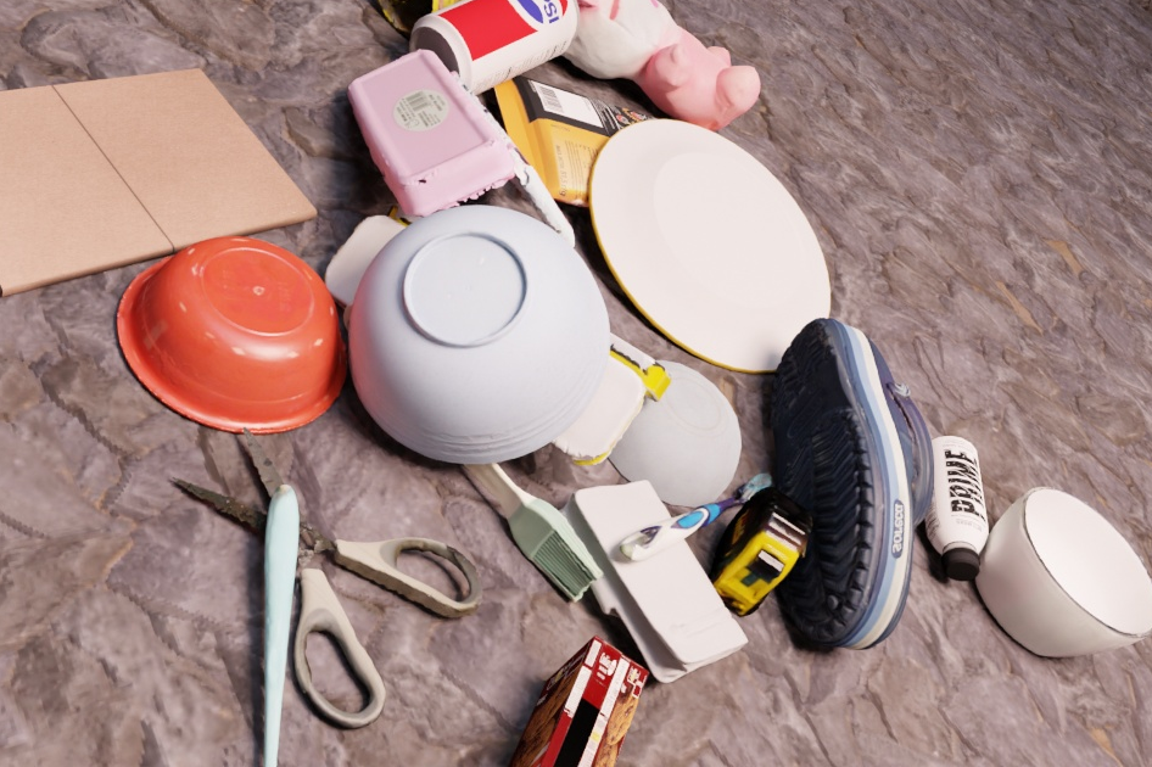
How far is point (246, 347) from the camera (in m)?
0.591
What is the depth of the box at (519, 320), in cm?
68.6
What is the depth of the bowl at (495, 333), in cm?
60.8
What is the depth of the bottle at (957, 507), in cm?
79.7
